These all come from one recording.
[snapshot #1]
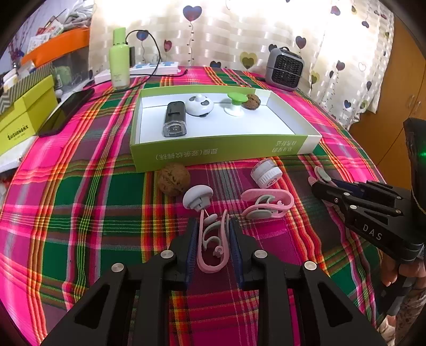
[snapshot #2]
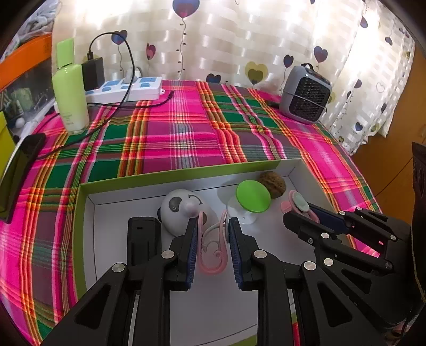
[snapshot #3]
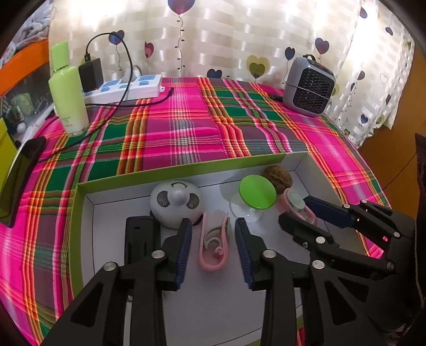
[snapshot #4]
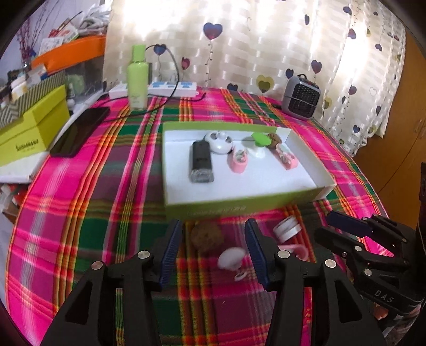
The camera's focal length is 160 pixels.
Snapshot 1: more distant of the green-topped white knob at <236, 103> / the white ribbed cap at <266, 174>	green-topped white knob
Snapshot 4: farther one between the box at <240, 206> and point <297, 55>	point <297, 55>
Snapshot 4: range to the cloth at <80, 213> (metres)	0.144
